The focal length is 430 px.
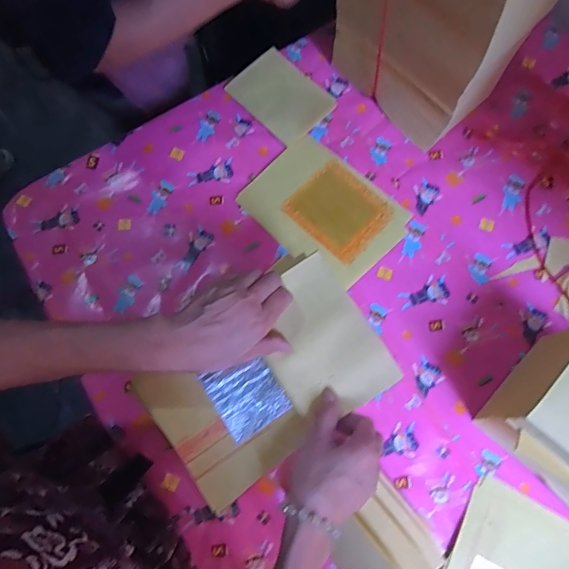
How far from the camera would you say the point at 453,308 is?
64.3 centimetres

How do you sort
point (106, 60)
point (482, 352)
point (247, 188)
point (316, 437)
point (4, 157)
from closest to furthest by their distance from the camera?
point (316, 437), point (106, 60), point (482, 352), point (247, 188), point (4, 157)

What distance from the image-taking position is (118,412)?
608 millimetres

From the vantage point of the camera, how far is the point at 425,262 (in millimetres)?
662

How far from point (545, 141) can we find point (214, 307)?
0.64m

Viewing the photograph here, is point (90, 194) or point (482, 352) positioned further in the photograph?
point (90, 194)

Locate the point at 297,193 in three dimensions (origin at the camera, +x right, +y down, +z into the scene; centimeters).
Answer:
(2.1, -14.6, 68.7)

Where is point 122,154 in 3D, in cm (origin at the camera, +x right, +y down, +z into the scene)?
(-26.6, -21.4, 70.7)

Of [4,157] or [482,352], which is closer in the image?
[482,352]

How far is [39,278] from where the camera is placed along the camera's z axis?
66.0 cm

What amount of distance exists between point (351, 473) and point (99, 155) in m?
0.62

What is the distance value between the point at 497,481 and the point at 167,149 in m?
0.70

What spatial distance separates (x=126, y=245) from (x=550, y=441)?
0.61 metres

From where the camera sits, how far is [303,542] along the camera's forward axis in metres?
0.34

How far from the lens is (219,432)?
0.43m

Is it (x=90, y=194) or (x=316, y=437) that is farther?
(x=90, y=194)

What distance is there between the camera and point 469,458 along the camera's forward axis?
587mm

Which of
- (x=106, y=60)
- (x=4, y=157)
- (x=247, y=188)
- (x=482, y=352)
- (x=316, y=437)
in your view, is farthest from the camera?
(x=4, y=157)

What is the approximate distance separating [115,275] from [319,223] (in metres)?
0.33

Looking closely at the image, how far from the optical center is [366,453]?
1.247 feet

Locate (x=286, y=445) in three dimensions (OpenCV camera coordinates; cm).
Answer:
(0.2, 16.4, 43.7)

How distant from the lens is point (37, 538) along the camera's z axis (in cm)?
26.5

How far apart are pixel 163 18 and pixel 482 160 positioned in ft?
1.70
